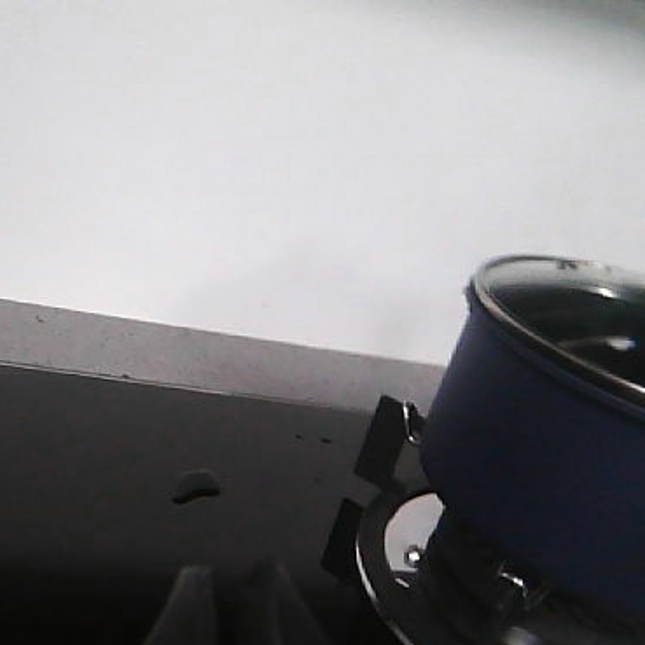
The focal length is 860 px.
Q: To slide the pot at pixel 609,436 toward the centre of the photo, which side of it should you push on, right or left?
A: right
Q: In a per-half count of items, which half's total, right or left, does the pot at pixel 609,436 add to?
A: right
